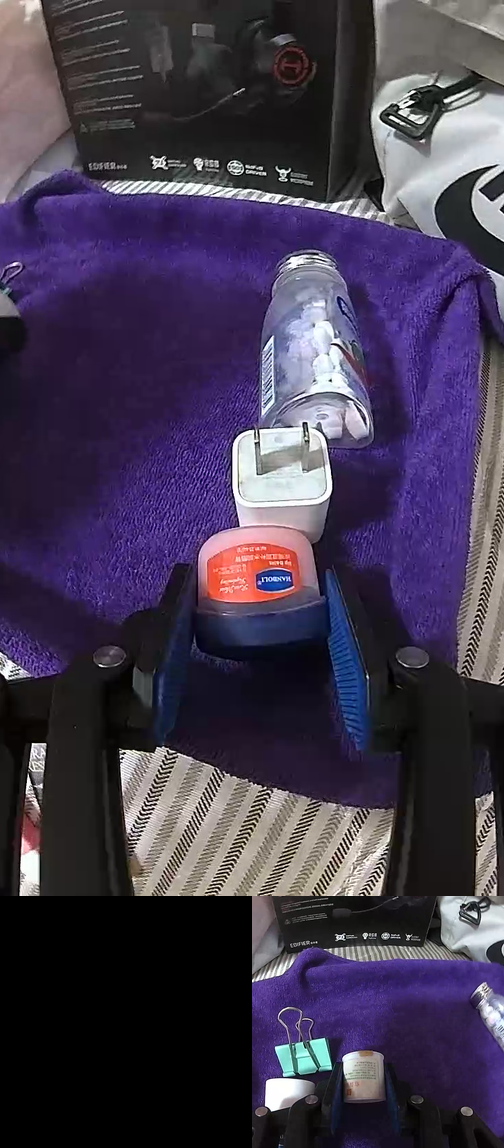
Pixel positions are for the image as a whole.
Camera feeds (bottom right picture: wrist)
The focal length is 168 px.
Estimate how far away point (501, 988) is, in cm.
15.9
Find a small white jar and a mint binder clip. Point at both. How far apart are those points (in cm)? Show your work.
Small white jar: pixel (363, 1076), depth ≈ 9.7 cm
Mint binder clip: pixel (303, 1055), depth ≈ 11.7 cm
Gap across the image ≈ 4.5 cm
Depth gap = 11.7 - 9.7 = 2.0 cm
Straight-line distance = √(gap across the image² + depth gap²) = √(4.5² + 2.0²) = 4.9 cm
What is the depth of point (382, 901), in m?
0.16
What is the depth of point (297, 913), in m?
0.16
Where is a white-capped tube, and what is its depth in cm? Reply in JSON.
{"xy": [289, 1093], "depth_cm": 8.6}
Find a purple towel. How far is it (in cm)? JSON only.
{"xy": [393, 1005], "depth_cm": 15.9}
